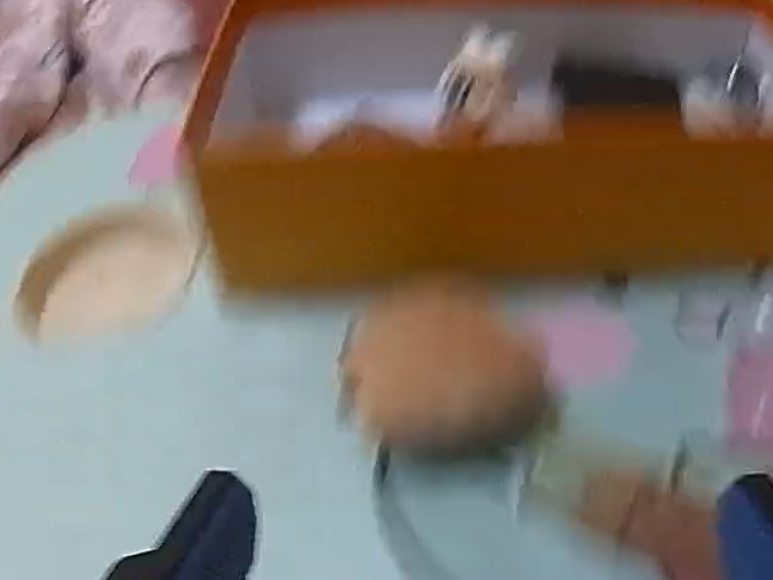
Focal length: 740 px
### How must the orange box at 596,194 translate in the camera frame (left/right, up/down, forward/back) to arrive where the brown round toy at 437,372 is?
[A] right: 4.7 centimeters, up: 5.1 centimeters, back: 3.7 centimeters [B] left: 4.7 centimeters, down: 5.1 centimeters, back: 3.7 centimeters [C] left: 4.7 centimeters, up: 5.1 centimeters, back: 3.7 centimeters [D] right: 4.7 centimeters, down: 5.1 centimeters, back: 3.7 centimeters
B

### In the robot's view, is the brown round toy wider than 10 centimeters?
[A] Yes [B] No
B

